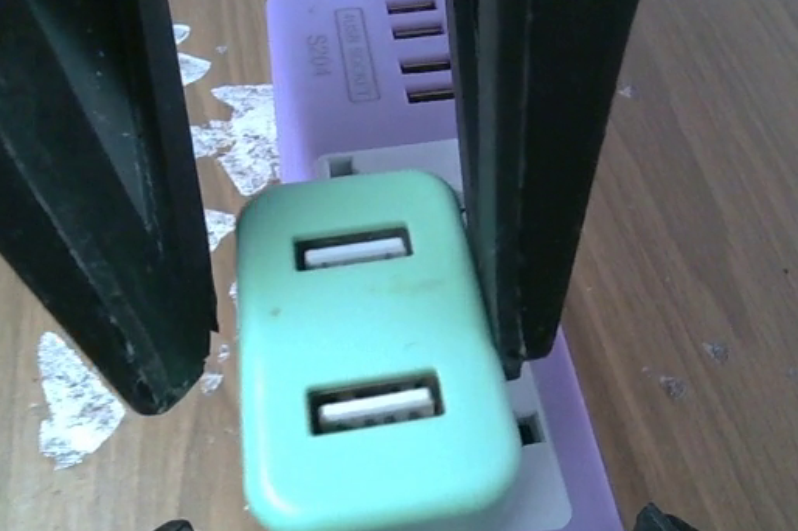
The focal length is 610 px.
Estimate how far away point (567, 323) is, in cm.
14.7
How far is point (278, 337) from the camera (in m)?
0.056
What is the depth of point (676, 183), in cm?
16.6
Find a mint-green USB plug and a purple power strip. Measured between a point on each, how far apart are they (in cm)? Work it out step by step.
Mint-green USB plug: pixel (382, 437), depth ≈ 5.2 cm
Purple power strip: pixel (345, 90), depth ≈ 13.5 cm
Offset across the image ≈ 6.6 cm
Depth offset = 13.5 - 5.2 = 8.3 cm
Straight-line distance = sqrt(offset across the image^2 + depth offset^2) = sqrt(6.6^2 + 8.3^2) = 10.6 cm
